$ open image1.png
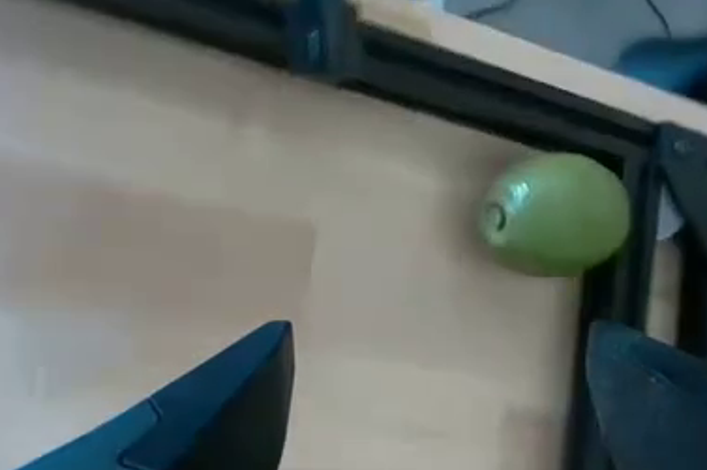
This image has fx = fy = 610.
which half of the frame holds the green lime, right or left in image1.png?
right
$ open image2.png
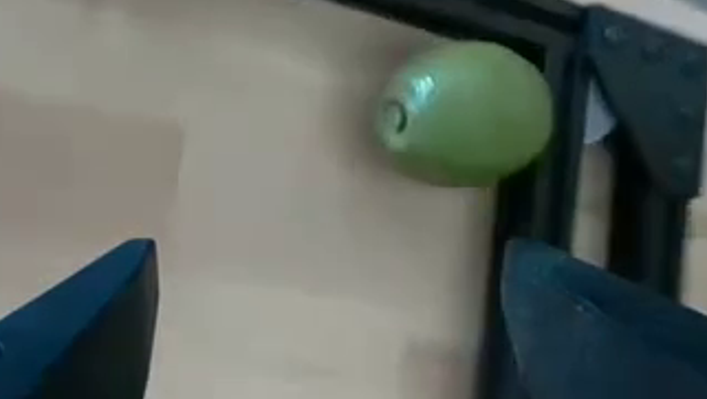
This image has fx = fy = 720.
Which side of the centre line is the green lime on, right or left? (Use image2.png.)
right
